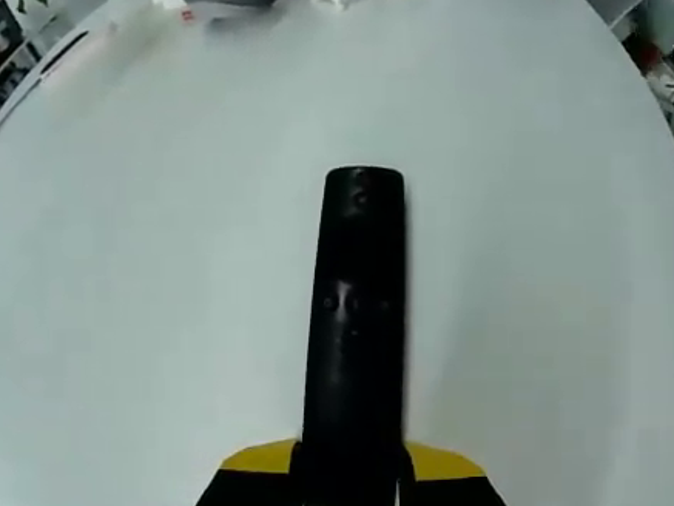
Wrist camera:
* **remote in frame:** True.
* **camera depth of the spot at (124, 355) (inches):** 5.5
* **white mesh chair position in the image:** White mesh chair not found.
* **far object the spot at (205, 161) vs the spot at (144, 324):** spot at (205, 161)
